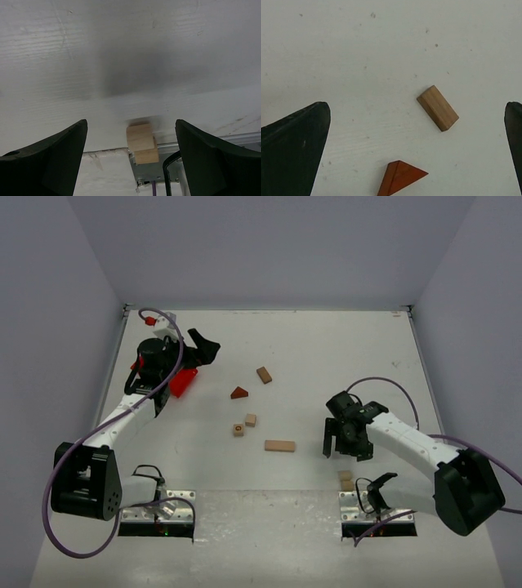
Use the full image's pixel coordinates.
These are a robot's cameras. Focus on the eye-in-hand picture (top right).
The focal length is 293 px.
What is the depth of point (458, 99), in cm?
44.7
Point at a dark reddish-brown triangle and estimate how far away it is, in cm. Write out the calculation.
Location: (402, 179)
Edge pixels: (389, 162), (403, 187)
Apparent span = sqrt((403 - 389)**2 + (187 - 162)**2) = 29 px
Physical span ~ 3.4 cm
Distance = focal length * physical span / apparent span = 293 * 3.4 / 29 = 34.4 cm
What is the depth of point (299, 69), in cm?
33.8
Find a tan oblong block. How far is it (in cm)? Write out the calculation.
Location: (437, 108)
Edge pixels: (424, 90), (451, 125)
Apparent span = sqrt((451 - 424)**2 + (125 - 90)**2) = 44 px
Physical span ~ 6.1 cm
Distance = focal length * physical span / apparent span = 293 * 6.1 / 44 = 40.6 cm
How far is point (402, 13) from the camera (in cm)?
45.0
